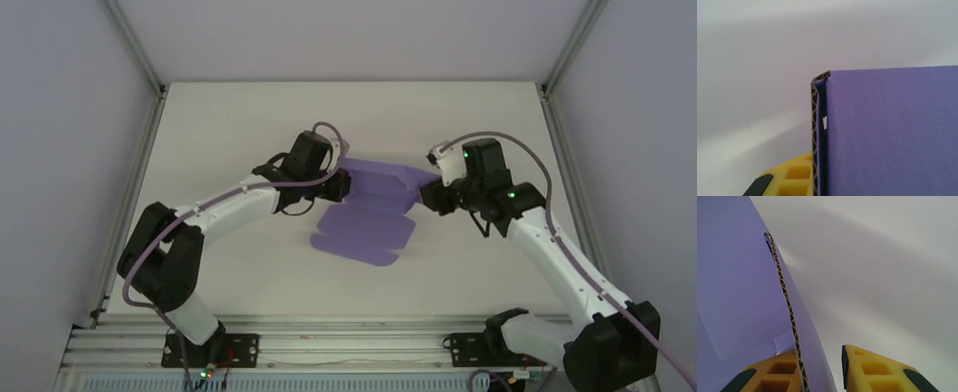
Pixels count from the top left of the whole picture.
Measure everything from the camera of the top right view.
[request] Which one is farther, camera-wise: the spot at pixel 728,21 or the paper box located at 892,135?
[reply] spot at pixel 728,21
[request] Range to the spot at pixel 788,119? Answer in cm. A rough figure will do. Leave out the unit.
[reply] 20
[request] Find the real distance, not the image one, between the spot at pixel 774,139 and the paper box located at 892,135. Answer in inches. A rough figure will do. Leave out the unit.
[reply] 6
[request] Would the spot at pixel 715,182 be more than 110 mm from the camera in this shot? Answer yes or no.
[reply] Yes.
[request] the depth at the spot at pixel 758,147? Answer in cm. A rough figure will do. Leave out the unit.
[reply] 18
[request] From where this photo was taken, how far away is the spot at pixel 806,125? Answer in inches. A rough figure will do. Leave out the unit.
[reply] 8
